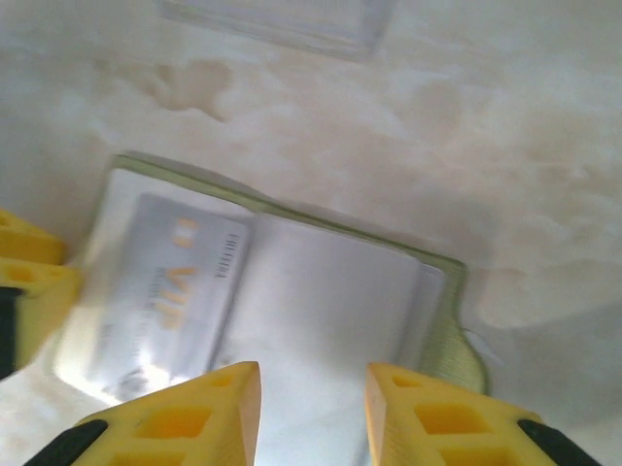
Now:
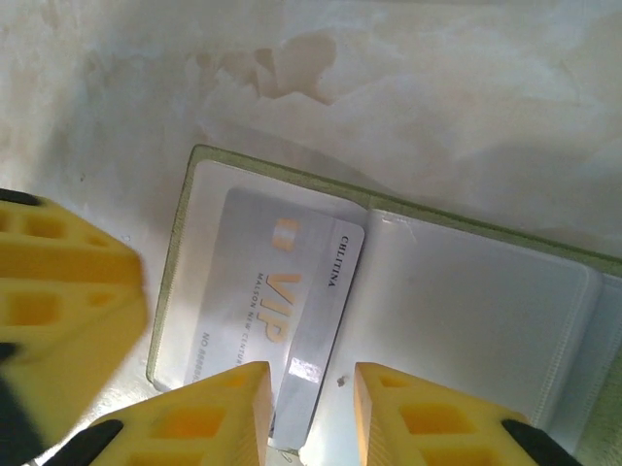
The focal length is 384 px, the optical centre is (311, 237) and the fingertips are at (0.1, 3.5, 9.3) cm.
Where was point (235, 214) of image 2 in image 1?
[142, 215]
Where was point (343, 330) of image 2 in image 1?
[231, 316]
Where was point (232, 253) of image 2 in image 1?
[137, 251]
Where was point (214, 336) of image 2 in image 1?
[115, 328]
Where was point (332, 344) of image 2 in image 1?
[219, 329]
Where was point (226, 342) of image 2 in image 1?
[126, 332]
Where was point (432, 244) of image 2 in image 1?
[306, 241]
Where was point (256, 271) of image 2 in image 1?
[156, 266]
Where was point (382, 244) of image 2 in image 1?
[265, 241]
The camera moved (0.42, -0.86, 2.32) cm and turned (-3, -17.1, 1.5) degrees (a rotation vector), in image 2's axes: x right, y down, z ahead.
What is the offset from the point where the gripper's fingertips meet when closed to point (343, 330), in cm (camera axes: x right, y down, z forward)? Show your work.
In image 1: (231, 316)
Lens distortion: small
With the camera's turn undone = (231, 316) rotated by (3, 17.1, -1.5) degrees = (349, 295)
Shift in y = 295 − 330 = -35 px
Pixels from centre = 295 − 237 = 58 px
Depth = (focal length × move down − pixels from centre × move ahead) / shift = (384 × (-0.86) − 58 × 2.32) / (-35) = (-330.24 − 134.56) / (-35) = -464.8 / (-35) = 13.3 cm
Right of the camera = (x − centre x) × depth / focal length = (343 − 311) × 13.3 / 384 = 1.1 cm
Down from the camera = (y − centre y) × depth / focal length = (330 − 237) × 13.3 / 384 = 3.2 cm
Offset = (right, down, depth) − fingertips = (1.1, 3.2, 13.3) − (0.1, 3.5, 9.3) = (1.0, -0.3, 4.0) cm
If I closed now, would that point be between the fingertips? no
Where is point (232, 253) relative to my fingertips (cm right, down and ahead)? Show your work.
In image 1: (137, 251)
Lens distortion: too large to triangulate
Estimated depth ≈ 14.7 cm
Right of the camera = (x − centre x) × depth / focal length = (232 − 311) × 14.7 / 384 = -3.0 cm
Down from the camera = (y − centre y) × depth / focal length = (253 − 237) × 14.7 / 384 = 0.6 cm
Offset = (right, down, depth) − fingertips = (-3.0, 0.6, 14.7) − (0.1, 3.5, 9.3) = (-3.1, -2.9, 5.4) cm
If I closed now, would that point be between the fingertips? no
